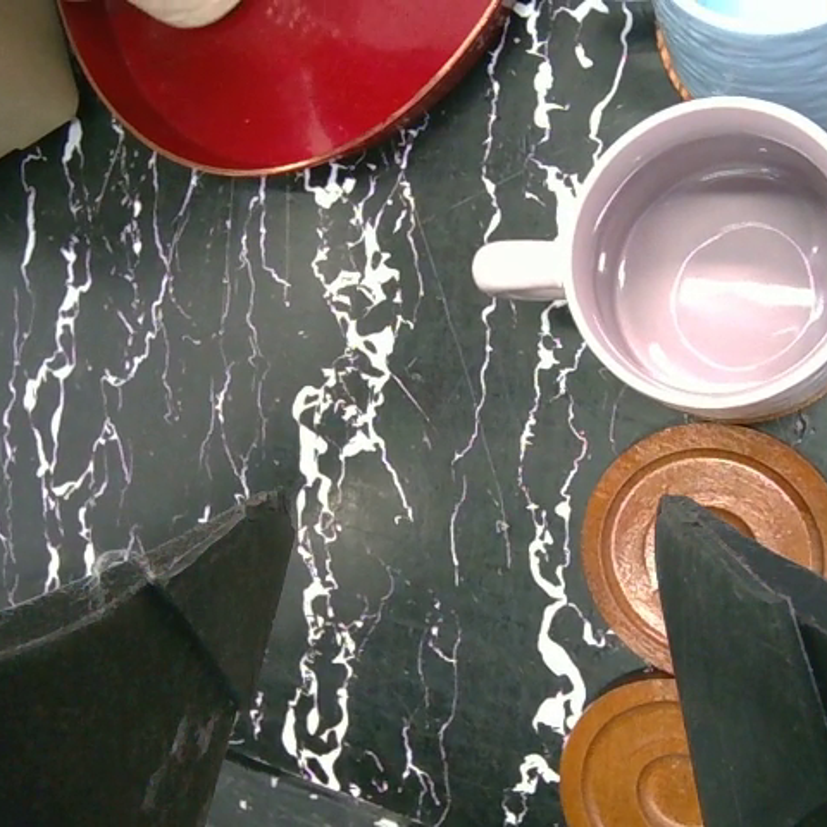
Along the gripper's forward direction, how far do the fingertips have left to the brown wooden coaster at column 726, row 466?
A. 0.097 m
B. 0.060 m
A. 0.097 m
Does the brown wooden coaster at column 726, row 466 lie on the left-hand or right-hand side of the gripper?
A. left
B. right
B. right
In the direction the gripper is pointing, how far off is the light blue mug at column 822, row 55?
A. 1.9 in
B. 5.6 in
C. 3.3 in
B. 5.6 in
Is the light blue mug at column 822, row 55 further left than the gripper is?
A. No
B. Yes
A. No
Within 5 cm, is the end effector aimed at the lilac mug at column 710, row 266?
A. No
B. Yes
A. No
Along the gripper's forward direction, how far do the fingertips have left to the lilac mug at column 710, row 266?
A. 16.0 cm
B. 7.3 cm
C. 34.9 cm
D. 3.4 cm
A. 16.0 cm
